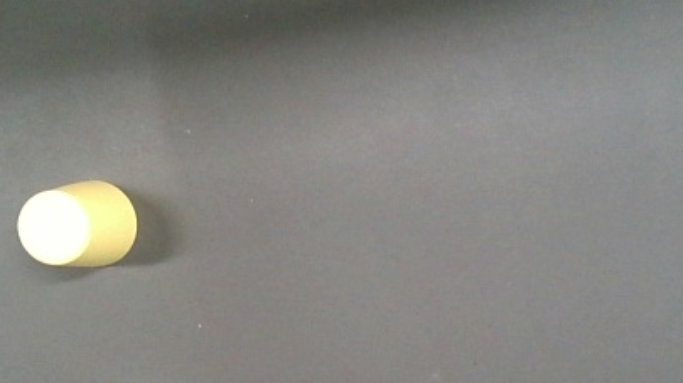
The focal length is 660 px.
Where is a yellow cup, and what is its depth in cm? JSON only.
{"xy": [80, 223], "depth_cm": 48.9}
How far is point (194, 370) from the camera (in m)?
0.593
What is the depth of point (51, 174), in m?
0.572
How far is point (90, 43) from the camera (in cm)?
55.8
